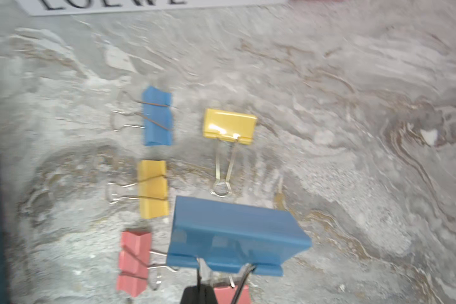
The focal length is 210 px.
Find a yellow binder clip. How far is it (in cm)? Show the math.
Location: (152, 183)
Edge pixels: (105, 191), (167, 188)
Size in the image = √((167 - 105)² + (191 - 188)²) = 62 px
Physical size ≈ 6.2 cm
Depth = focal length · physical size / size in the image = 210 · 6.2 / 62 = 21.0 cm
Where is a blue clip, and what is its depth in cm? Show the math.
Location: (156, 102)
Edge pixels: (143, 116), (172, 115)
Size in the image = √((172 - 143)² + (116 - 115)²) = 29 px
Physical size ≈ 2.8 cm
Depth = focal length · physical size / size in the image = 210 · 2.8 / 29 = 20.3 cm
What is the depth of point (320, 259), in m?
0.229
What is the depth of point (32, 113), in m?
0.210
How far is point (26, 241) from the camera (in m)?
0.202
